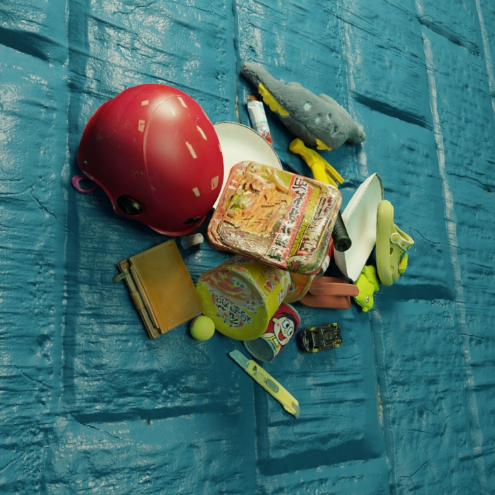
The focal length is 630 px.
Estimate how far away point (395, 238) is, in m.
1.292
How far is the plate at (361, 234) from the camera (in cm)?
129.9
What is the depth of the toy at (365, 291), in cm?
132.8
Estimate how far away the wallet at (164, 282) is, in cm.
99.0
